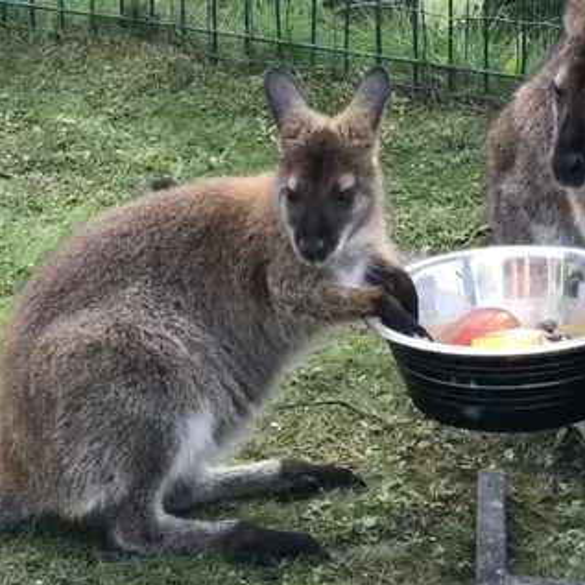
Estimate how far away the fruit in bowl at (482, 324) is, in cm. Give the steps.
Edge pixels: (445, 341), (515, 316)
True size ≈ 19.5 cm
Size in pixels = √((515 - 445)² + (341 - 316)²) = 74 px
Focal length ≈ 1490 px
Distance from the camera = focal length × true size / size in pixels = 1490 × 19.5 / 74 = 392.6 cm
